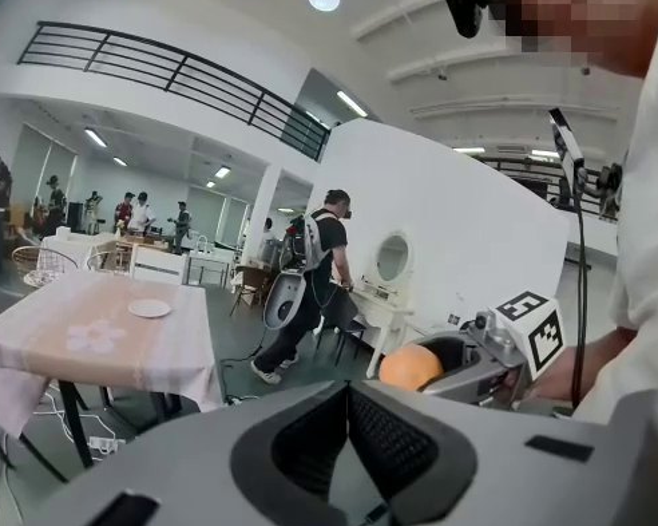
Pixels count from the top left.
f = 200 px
Input: What's the z-distance of pixel (433, 109) from the camera in m? Return JSON.
Output: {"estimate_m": 4.69}
Input: does pixel (498, 305) sit closer to the lens than pixel (500, 130) does
Return JSON.
Output: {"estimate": true}
Input: Can you tell how far pixel (383, 204) is from the camera in m? Return JSON.
Output: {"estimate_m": 2.74}
Input: Could you tell me how far apart pixel (377, 149) and pixel (498, 305) really are in m? Return JSON.
Output: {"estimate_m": 3.44}
Input: what depth is pixel (443, 113) at
[m] Return JSON.
Output: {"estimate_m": 4.59}
Input: closer to camera: pixel (377, 149) or pixel (499, 139)? Return JSON.
Output: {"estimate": "pixel (377, 149)"}
